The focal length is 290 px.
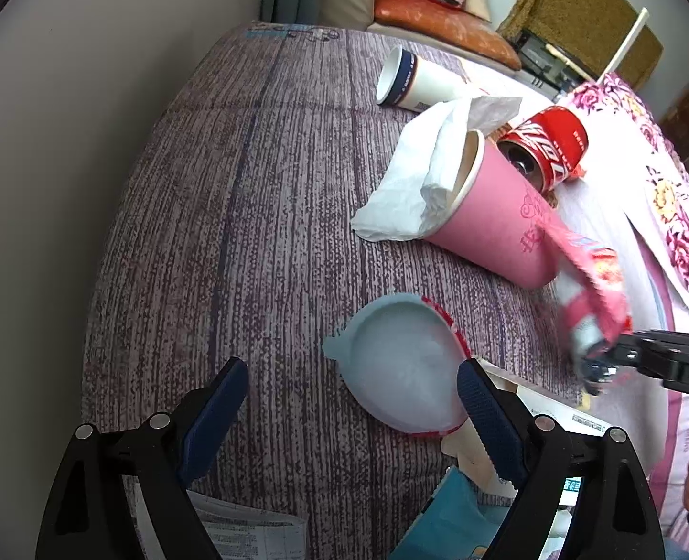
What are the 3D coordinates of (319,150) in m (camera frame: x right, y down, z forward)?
(-0.017, -0.090, 0.191)

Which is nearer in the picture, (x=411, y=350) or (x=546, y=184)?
(x=411, y=350)

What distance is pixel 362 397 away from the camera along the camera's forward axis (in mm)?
121

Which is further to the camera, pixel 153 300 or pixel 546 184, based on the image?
pixel 546 184

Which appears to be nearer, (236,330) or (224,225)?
(236,330)

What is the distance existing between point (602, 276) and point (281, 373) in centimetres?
17.2

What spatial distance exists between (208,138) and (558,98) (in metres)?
1.831

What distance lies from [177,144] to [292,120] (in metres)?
0.090

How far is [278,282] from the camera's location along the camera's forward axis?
151 mm

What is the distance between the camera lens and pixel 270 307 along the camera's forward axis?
14.5 centimetres

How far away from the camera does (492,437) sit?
75mm

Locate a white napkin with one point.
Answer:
(426, 175)

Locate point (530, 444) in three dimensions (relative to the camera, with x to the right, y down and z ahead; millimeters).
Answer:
(51, 45, 60)

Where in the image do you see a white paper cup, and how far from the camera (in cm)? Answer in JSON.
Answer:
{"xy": [416, 84], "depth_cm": 18.9}

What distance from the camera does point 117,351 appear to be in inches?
4.68

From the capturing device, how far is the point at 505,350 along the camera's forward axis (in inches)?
6.24

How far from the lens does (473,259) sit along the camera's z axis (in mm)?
155

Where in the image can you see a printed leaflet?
(244, 543)

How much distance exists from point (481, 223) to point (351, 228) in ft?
0.245

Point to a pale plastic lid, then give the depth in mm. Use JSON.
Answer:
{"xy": [397, 361], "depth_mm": 125}

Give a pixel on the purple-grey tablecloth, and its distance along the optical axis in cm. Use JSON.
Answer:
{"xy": [216, 213], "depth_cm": 15.9}

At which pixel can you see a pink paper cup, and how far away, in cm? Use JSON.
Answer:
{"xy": [493, 213], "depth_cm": 12.5}

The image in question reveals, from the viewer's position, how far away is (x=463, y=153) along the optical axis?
120 millimetres
